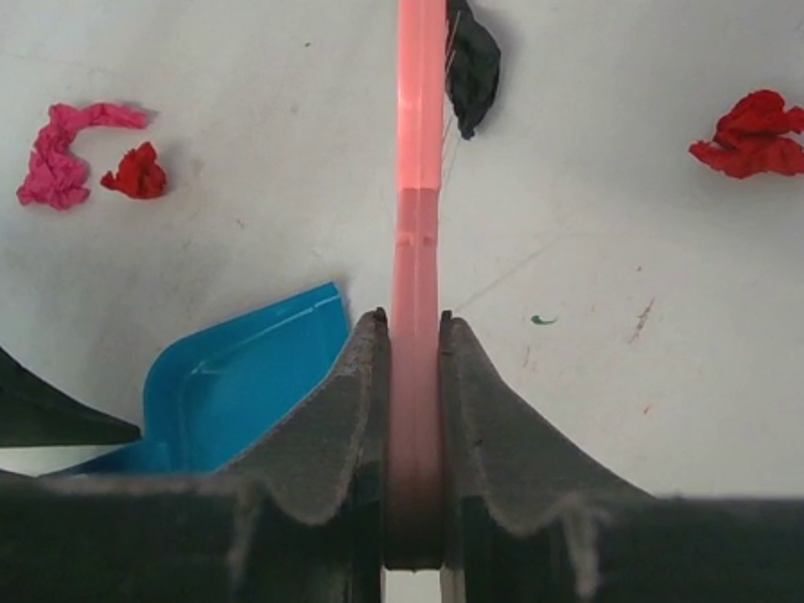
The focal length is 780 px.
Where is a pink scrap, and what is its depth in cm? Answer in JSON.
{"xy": [56, 171], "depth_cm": 50.7}
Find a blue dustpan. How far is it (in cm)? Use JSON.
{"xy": [230, 377], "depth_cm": 41.6}
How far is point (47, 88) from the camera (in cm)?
55.4
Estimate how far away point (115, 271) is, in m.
0.47
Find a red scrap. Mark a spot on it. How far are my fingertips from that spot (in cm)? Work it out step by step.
Where the fingertips would meet: at (416, 330), depth ≈ 14.9 cm
Red scrap: at (752, 148), depth ≈ 35.1 cm
Forward = object depth − fingertip depth = 35.1 − 14.9 = 20.2 cm
Right of the fingertips ≈ 15.1 cm
Down from the fingertips ≈ -6.0 cm
Total distance = √(forward² + right² + down²) = √(20.2² + 15.1² + (-6.0)²) = 25.9 cm
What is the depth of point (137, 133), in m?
0.51
